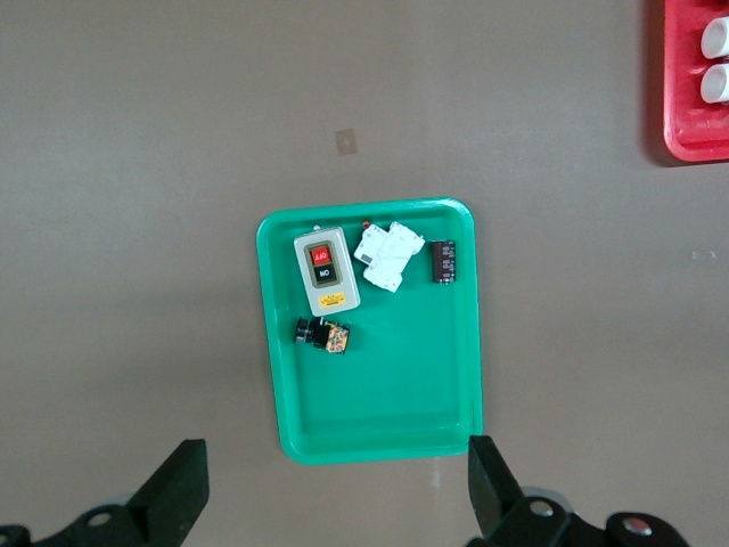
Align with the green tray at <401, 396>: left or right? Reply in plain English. The lateral correction needed for the green tray at <401, 396> is to the right.
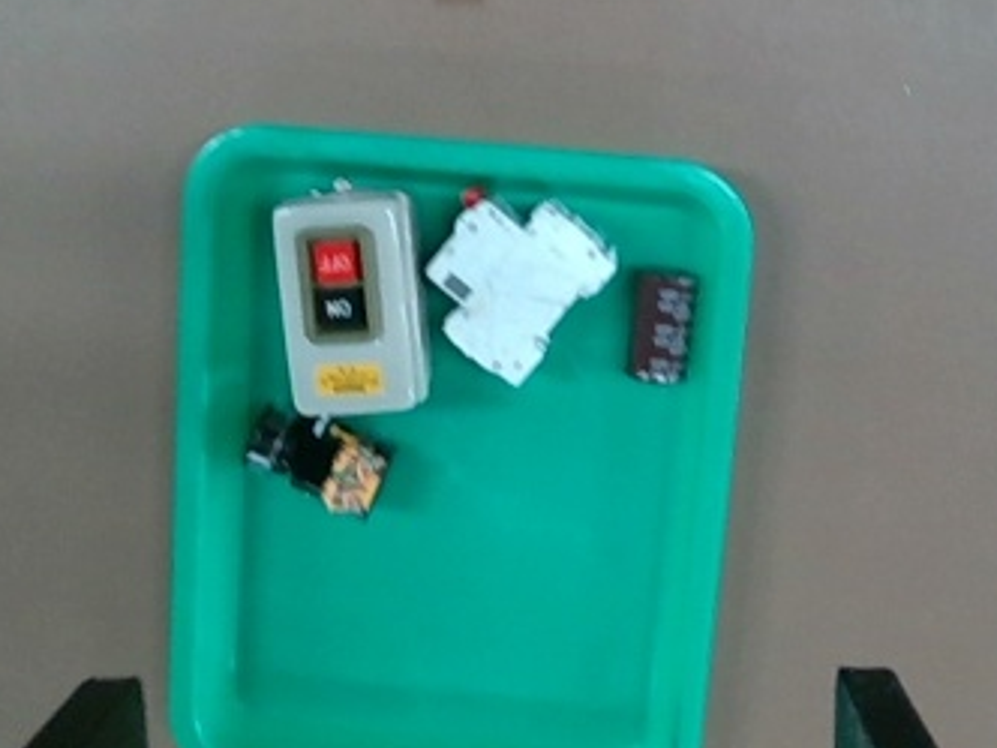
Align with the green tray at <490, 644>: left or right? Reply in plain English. The lateral correction needed for the green tray at <490, 644> is to the left.
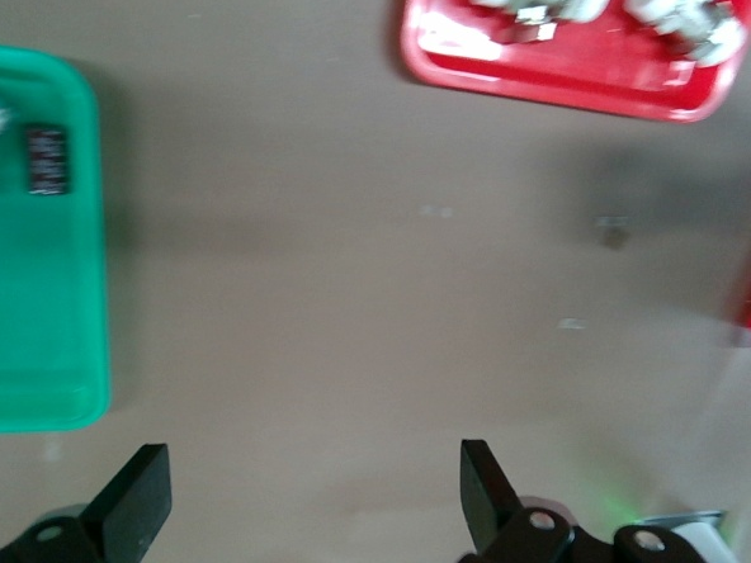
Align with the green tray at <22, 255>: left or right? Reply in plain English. The lateral correction needed for the green tray at <22, 255> is to the left.
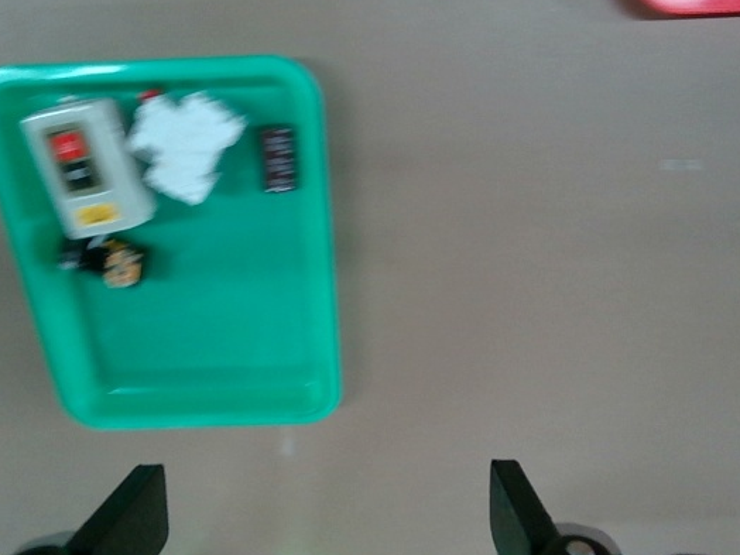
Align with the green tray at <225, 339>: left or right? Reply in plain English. The lateral correction needed for the green tray at <225, 339> is to the left.
